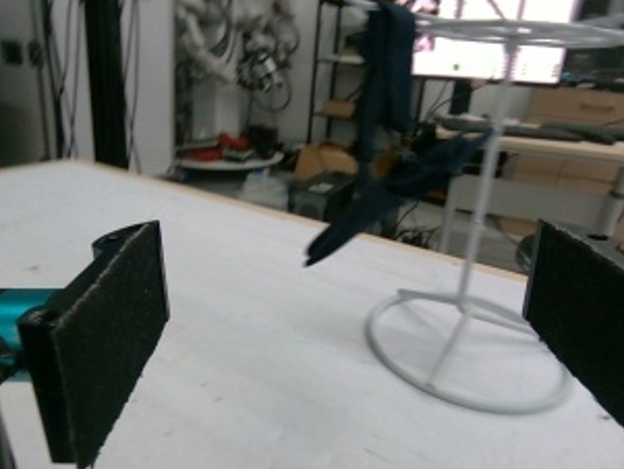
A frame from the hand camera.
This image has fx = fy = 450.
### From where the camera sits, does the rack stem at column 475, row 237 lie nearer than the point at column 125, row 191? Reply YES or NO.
YES

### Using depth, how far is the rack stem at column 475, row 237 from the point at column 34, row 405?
27.4 cm

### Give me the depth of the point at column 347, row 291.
37.9 cm

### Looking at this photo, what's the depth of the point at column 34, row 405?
22.9 cm

